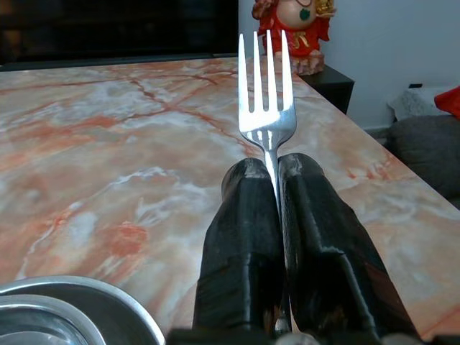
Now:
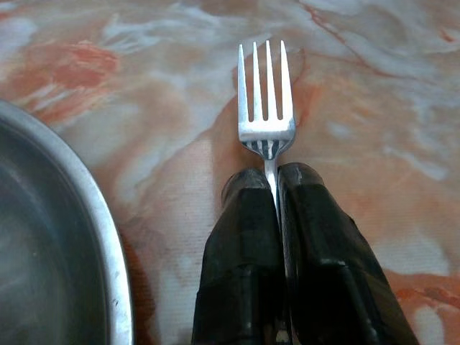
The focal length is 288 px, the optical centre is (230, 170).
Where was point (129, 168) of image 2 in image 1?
[164, 304]
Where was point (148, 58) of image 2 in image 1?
[165, 227]
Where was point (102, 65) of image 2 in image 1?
[138, 237]
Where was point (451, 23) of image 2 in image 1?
[354, 163]
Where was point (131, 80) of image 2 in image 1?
[157, 245]
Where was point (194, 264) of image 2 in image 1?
out of view
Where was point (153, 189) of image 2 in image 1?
[179, 315]
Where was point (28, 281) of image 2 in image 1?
out of view
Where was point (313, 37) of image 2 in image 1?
hidden
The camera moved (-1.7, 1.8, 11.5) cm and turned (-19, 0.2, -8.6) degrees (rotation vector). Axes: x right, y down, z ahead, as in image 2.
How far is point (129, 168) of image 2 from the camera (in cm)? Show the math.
Same point in image 1: (164, 304)
Lens distortion: small
Without the rotation = (164, 304) rotated by (19, -0.2, 8.6) degrees = (158, 190)
Disparity in x = 158 - 129 = 29 px
Pixels from centre = 158 - 230 = -72 px
Depth = (focal length * move right - pixels from centre * move ahead) / disparity = (288 * (-1.7) - (-72) * 11.5) / 29 = (-489.6 - (-828)) / 29 = 338.4 / 29 = 11.7 cm
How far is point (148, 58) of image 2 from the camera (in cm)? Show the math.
Same point in image 1: (165, 227)
Lens distortion: small
Without the rotation = (165, 227) rotated by (19, -0.2, 8.6) degrees = (164, 120)
Disparity in y = 120 - 58 = 62 px
Pixels from centre = 120 - 170 = -50 px
Depth = (focal length * move down - pixels from centre * move ahead) / disparity = (288 * 1.8 - (-50) * 11.5) / 62 = (518.4 - (-575)) / 62 = 1093.4 / 62 = 17.6 cm
